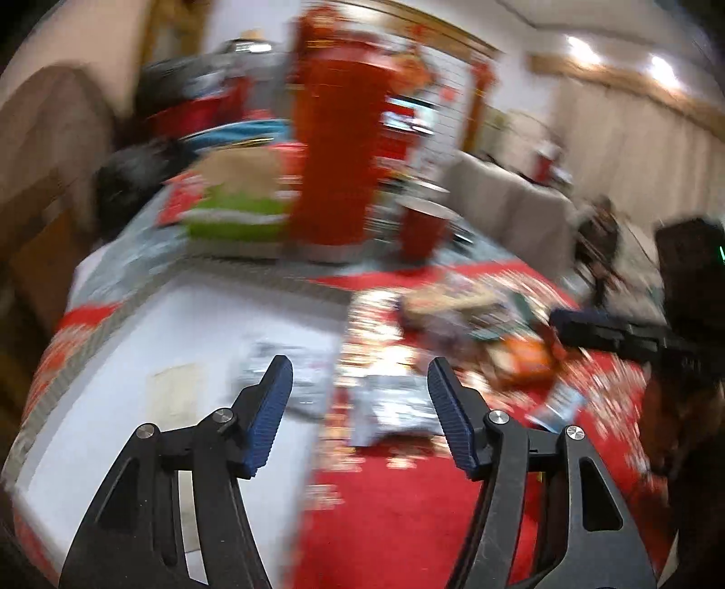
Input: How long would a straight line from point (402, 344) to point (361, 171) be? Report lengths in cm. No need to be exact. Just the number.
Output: 23
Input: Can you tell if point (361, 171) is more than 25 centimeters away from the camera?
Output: Yes.
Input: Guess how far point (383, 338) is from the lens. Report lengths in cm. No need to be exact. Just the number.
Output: 28
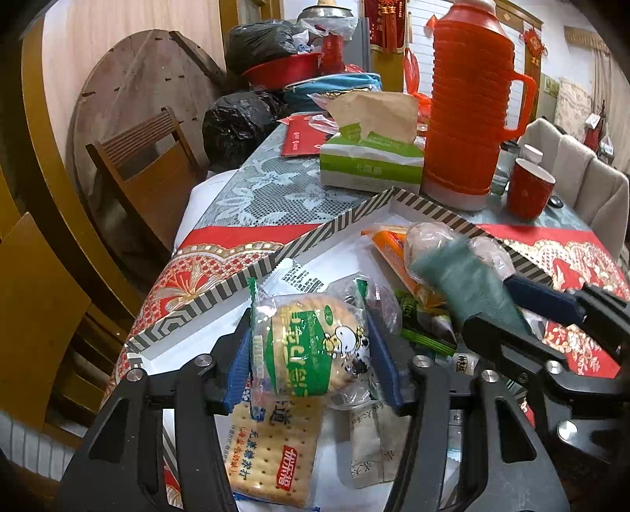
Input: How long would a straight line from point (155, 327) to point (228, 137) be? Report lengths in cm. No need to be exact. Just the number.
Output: 74
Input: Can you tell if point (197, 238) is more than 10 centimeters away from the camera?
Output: Yes.
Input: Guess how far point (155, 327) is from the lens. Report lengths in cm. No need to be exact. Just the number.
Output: 15
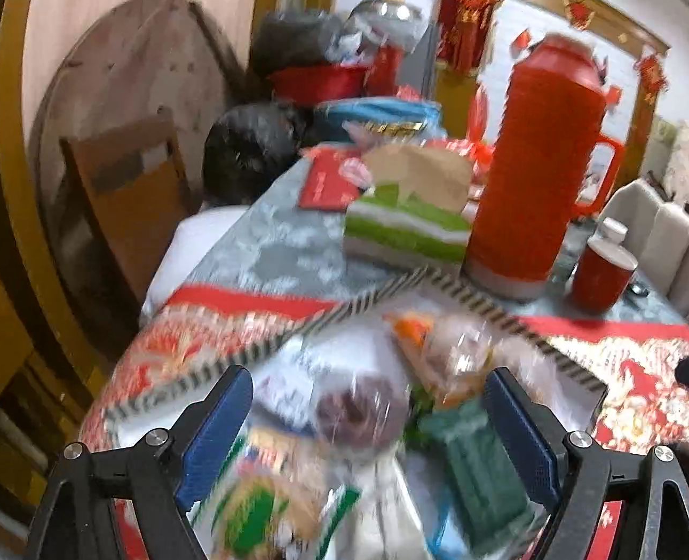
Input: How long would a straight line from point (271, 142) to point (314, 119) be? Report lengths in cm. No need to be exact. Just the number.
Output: 48
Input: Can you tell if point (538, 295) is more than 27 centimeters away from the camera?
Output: Yes.
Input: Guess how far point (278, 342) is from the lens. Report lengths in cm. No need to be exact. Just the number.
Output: 24
